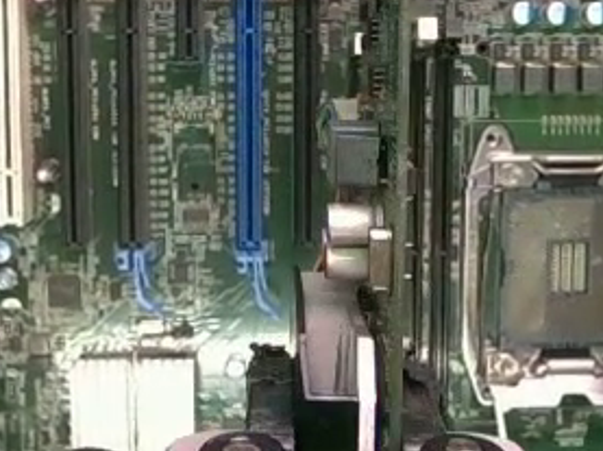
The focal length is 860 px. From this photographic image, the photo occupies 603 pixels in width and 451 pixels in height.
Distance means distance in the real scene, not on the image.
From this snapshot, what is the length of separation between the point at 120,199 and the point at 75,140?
0.026m

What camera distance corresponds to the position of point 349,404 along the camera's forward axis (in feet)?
0.411

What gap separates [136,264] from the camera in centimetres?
30.6

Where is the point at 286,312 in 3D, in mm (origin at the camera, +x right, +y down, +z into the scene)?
(-6, 31, 315)

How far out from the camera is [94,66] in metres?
0.297

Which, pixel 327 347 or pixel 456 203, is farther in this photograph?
pixel 456 203

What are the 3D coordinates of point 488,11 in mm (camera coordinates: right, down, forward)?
(67, -76, 298)

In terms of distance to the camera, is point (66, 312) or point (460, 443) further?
point (66, 312)

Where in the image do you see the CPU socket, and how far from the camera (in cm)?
(558, 260), 31.6 cm

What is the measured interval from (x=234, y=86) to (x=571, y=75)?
0.391ft

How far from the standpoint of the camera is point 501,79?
11.70 inches

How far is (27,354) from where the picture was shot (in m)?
0.318

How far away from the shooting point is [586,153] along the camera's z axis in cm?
30.7

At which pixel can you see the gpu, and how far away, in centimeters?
(342, 371), 13.1 centimeters

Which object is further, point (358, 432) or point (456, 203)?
point (456, 203)

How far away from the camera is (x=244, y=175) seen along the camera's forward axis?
298 mm

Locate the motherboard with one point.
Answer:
(179, 153)

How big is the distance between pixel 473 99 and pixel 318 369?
0.637ft

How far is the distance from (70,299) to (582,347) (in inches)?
7.35

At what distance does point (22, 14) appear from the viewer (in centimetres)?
28.7
